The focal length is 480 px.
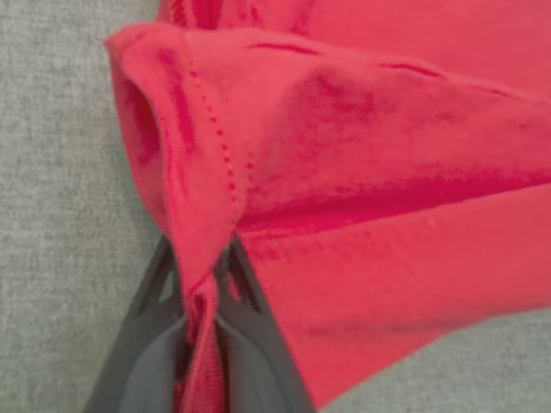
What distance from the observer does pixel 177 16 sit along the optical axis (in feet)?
0.429

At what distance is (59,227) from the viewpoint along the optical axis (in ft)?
0.325

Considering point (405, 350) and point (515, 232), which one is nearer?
point (405, 350)

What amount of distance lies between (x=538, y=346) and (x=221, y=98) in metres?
0.117

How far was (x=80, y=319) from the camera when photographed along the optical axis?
0.313 ft

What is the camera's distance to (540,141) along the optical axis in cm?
16.1

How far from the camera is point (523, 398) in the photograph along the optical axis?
0.462 ft

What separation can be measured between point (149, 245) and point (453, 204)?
3.48 inches

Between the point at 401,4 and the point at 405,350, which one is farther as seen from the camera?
the point at 401,4

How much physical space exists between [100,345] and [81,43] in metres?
0.075

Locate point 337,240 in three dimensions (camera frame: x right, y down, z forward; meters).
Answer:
(0.015, 0.009, 0.127)

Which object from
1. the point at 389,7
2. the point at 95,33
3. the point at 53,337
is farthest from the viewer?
the point at 389,7

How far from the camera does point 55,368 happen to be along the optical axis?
0.091m

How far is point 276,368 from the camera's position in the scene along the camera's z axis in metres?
0.070

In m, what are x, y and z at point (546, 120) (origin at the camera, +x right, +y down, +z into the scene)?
(0.082, -0.026, 0.162)

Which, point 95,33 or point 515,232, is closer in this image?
point 95,33

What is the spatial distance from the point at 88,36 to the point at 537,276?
0.143 metres

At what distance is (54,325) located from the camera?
93mm

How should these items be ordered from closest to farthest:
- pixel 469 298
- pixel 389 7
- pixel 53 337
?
pixel 53 337 < pixel 469 298 < pixel 389 7

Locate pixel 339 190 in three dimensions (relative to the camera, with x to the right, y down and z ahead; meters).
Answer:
(0.016, -0.004, 0.127)

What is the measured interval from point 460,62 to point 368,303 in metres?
0.099

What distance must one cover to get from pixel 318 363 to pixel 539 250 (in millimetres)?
80

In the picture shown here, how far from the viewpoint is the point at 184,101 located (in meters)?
0.090
